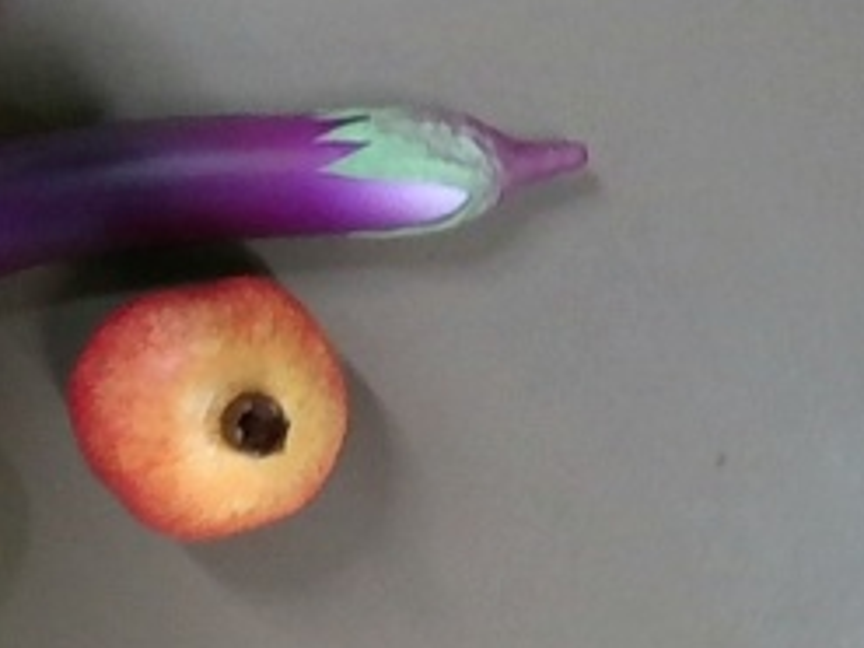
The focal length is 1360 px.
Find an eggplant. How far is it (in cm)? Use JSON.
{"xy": [120, 187], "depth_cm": 39.3}
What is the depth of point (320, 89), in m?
0.42
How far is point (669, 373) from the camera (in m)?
0.41
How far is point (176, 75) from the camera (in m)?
0.43
